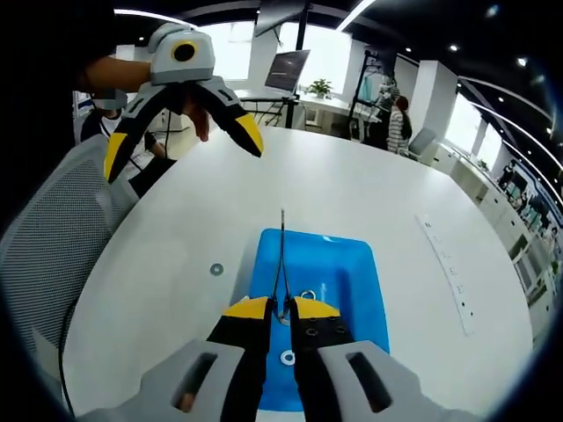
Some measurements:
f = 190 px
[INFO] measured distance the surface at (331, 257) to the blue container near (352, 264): 2.8 cm
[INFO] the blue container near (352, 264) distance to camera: 20.8 cm
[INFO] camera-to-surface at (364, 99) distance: 142.7 cm
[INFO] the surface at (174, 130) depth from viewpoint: 276.1 cm
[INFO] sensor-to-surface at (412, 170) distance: 58.2 cm
